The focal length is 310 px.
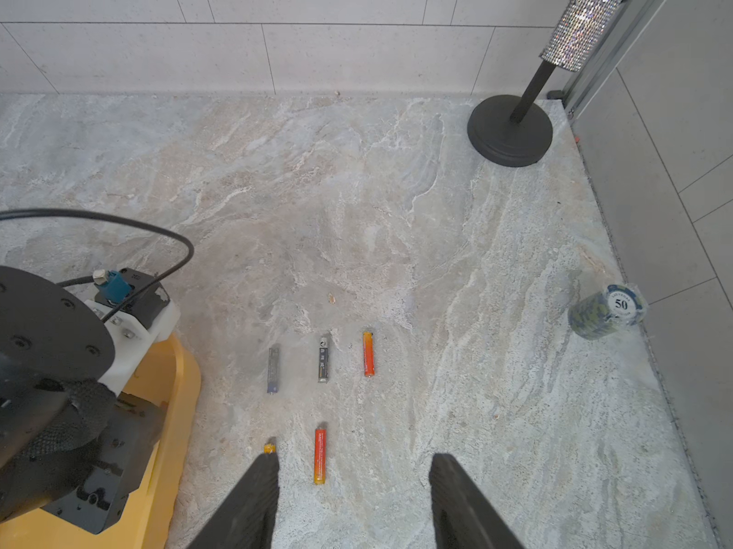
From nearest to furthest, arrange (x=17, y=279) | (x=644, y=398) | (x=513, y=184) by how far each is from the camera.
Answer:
(x=17, y=279) < (x=644, y=398) < (x=513, y=184)

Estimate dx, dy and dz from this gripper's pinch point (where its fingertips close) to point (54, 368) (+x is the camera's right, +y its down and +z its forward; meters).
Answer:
(-0.134, -0.017, 0.035)

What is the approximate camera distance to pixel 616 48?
1.454ft

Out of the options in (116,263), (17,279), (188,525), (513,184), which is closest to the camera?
(17,279)

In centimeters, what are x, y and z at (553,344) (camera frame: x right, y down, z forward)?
(20.2, 7.2, 34.1)

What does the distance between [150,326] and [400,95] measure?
17.82 inches

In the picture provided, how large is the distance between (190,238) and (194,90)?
25.9 cm

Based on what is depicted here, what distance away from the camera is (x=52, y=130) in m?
0.427

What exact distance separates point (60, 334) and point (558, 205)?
496mm

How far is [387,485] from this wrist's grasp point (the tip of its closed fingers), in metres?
0.226

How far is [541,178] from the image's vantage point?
0.434m

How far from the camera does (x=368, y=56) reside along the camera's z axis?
464mm

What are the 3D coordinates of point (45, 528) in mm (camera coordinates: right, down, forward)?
(-280, 206, 245)

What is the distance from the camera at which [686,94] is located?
0.371 m

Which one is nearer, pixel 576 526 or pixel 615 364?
pixel 576 526

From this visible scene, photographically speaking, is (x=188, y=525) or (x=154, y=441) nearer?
(x=154, y=441)

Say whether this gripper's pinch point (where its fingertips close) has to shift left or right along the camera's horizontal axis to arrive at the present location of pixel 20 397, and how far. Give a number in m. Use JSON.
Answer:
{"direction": "left", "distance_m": 0.139}

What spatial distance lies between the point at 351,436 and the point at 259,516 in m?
0.246

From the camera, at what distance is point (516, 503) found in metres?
0.278

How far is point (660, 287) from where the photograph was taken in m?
0.384

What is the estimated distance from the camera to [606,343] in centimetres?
34.4

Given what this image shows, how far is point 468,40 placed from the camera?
1.496ft

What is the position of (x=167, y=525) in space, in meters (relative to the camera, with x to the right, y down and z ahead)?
(-0.169, 0.199, 0.245)

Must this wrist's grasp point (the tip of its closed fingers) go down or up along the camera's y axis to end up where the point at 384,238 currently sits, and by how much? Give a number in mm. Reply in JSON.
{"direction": "up", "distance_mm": 95}

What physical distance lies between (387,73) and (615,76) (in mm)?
317

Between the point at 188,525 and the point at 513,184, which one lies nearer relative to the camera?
the point at 188,525

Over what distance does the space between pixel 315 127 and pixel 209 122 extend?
0.152 metres
